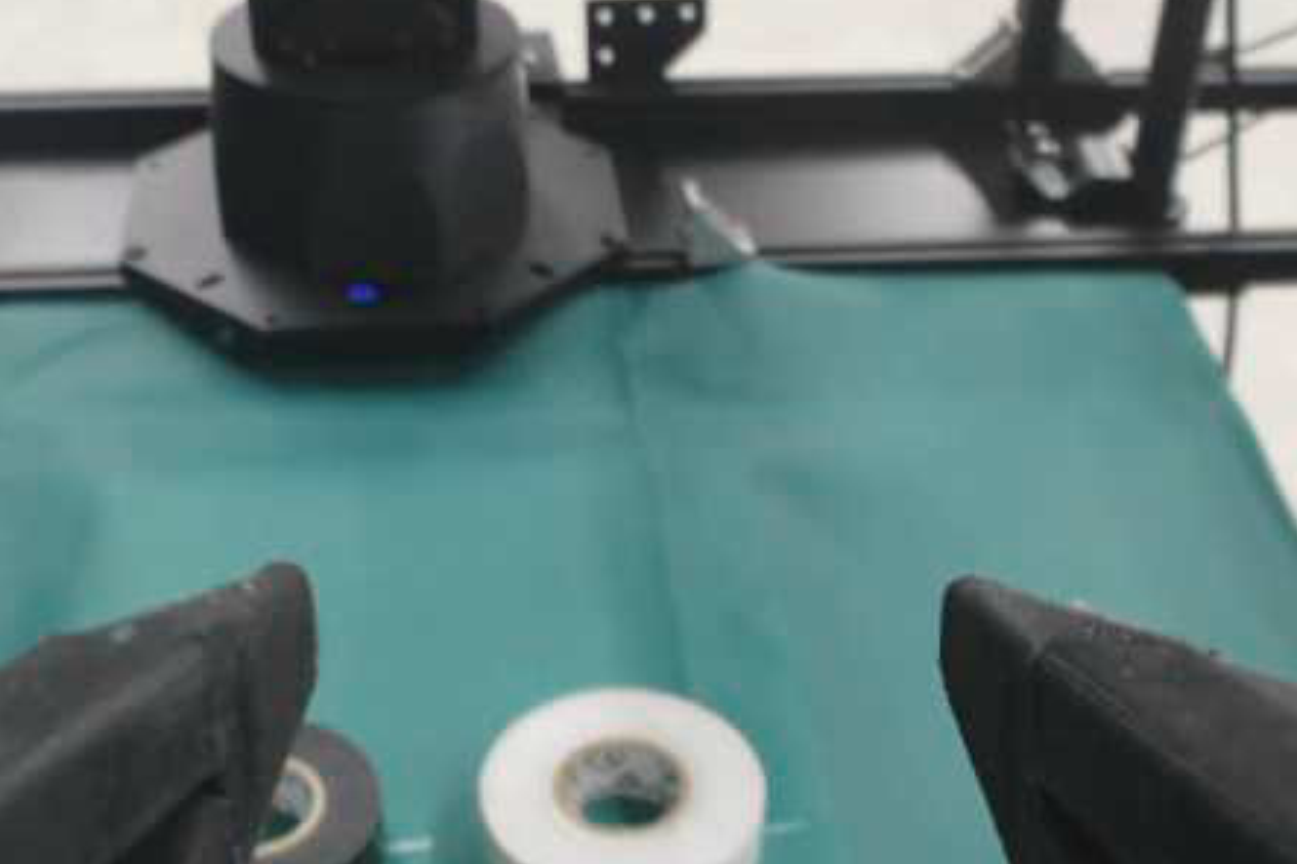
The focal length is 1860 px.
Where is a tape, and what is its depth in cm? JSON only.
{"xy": [619, 792], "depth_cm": 52.9}
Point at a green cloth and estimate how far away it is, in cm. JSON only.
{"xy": [715, 490], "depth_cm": 65.5}
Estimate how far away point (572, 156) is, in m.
0.824
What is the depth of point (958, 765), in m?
0.555
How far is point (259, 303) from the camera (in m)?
0.717
